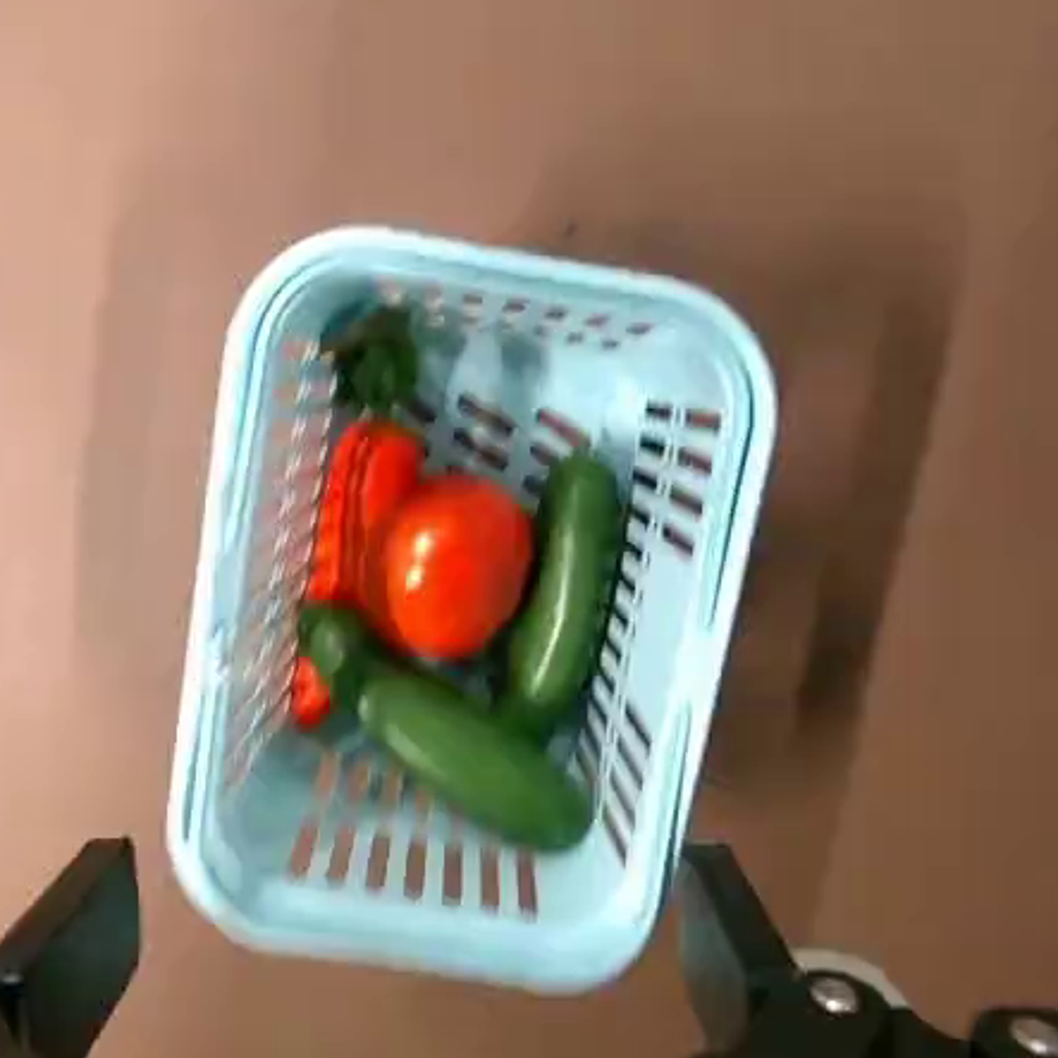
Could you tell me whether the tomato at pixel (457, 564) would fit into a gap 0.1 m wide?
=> yes
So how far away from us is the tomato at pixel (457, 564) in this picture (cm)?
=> 42.3 cm
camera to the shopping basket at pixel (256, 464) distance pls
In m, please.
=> 0.345 m
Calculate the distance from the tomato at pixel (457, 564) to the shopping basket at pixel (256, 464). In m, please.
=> 0.115 m
